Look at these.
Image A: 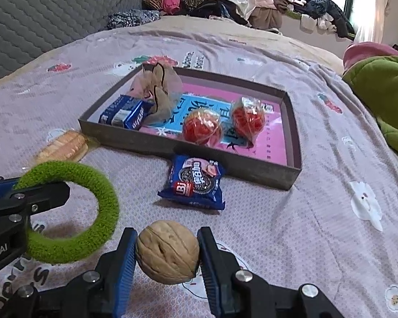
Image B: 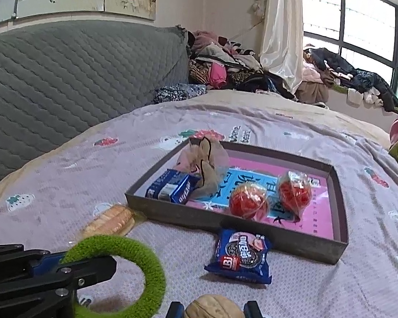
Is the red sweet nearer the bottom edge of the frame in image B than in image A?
Yes
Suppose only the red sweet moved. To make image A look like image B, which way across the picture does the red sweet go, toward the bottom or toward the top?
Toward the bottom
